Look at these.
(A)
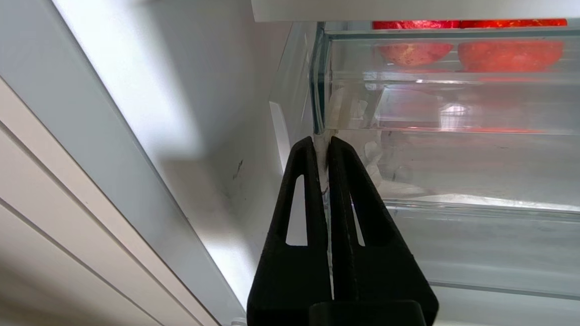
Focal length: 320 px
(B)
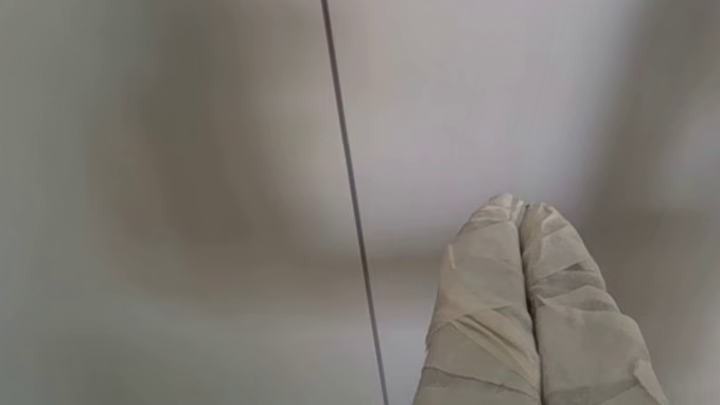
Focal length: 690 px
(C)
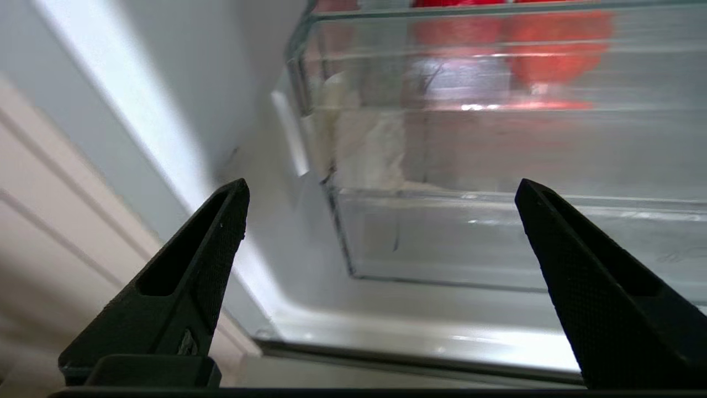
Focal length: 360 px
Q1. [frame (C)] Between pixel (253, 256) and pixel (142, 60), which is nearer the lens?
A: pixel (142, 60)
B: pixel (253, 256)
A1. A: pixel (142, 60)

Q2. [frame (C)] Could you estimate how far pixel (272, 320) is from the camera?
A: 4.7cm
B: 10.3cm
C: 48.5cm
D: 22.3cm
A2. D: 22.3cm

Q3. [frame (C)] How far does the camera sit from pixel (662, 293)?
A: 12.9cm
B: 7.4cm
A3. B: 7.4cm

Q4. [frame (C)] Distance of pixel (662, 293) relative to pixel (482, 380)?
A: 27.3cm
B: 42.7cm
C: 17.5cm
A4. C: 17.5cm

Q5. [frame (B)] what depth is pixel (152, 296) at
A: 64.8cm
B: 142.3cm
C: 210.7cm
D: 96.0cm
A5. A: 64.8cm

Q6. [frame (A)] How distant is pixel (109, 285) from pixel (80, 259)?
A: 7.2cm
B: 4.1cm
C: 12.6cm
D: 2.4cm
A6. B: 4.1cm

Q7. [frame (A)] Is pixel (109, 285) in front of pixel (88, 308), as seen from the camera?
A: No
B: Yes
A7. B: Yes

